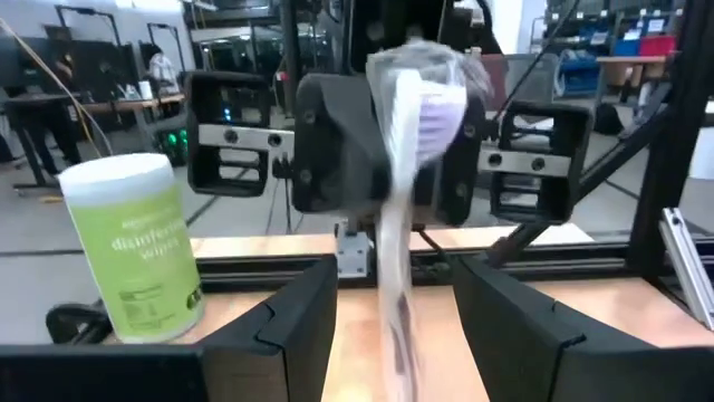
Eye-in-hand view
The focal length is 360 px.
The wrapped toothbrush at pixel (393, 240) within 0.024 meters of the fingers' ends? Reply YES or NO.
YES

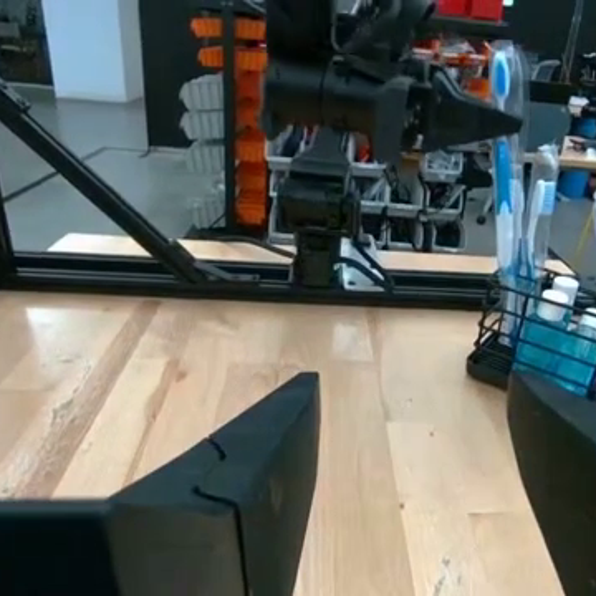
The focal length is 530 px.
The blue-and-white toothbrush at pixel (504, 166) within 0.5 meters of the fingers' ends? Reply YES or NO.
YES

